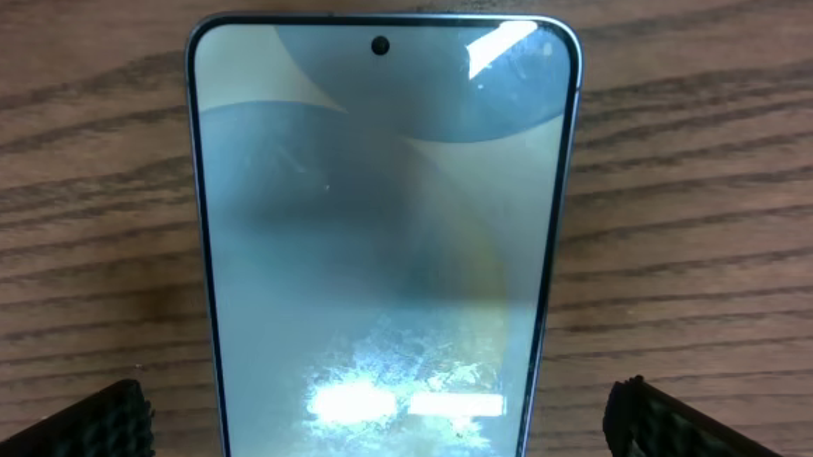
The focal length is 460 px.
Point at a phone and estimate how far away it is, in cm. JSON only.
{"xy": [383, 124], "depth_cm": 9.0}
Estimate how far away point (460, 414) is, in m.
0.109
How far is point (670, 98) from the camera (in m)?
0.094
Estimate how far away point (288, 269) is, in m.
0.099
